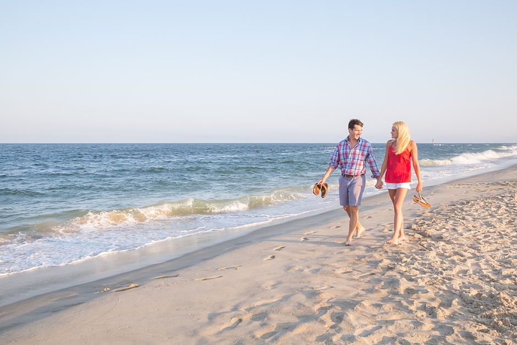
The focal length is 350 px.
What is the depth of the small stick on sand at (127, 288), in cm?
412.1
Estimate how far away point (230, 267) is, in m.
4.58
